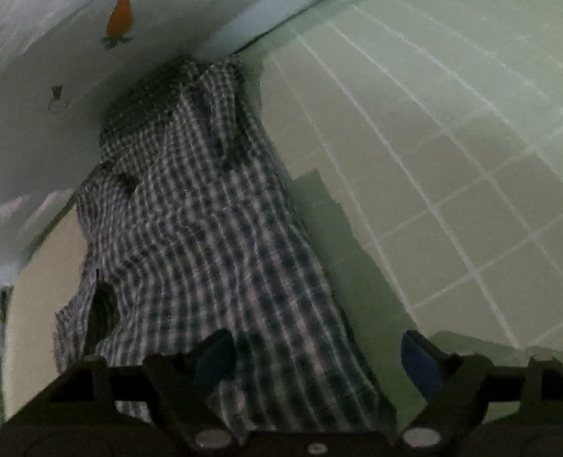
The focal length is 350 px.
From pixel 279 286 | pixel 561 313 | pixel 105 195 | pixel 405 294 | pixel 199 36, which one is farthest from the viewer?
pixel 199 36

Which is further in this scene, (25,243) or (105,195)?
(25,243)

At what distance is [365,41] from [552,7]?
17.3 centimetres

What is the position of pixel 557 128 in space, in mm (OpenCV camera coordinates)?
(150, -59, 148)

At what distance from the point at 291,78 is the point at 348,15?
0.10 m

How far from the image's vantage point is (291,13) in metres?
0.40

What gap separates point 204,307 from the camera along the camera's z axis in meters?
0.21

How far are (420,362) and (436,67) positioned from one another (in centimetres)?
20.6

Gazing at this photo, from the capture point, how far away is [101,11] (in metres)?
0.29

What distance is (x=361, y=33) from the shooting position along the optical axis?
290 millimetres

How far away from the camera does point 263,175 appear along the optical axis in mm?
241

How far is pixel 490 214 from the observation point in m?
0.15

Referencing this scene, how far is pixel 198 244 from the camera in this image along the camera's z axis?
23.0 centimetres

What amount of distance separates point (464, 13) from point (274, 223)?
24.2 cm

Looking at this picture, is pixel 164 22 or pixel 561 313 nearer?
pixel 561 313

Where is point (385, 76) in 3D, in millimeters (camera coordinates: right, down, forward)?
(75, -115, 241)

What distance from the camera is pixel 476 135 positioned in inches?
6.95

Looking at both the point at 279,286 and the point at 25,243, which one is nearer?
the point at 279,286

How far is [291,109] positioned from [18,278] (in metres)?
0.63

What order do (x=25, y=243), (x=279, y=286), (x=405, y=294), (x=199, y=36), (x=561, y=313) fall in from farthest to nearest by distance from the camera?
(x=25, y=243) > (x=199, y=36) > (x=279, y=286) > (x=405, y=294) > (x=561, y=313)

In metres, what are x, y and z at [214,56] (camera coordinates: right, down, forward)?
(-0.092, -0.225, 0.424)

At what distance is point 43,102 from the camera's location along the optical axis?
36.0cm

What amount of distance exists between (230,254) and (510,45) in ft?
0.80
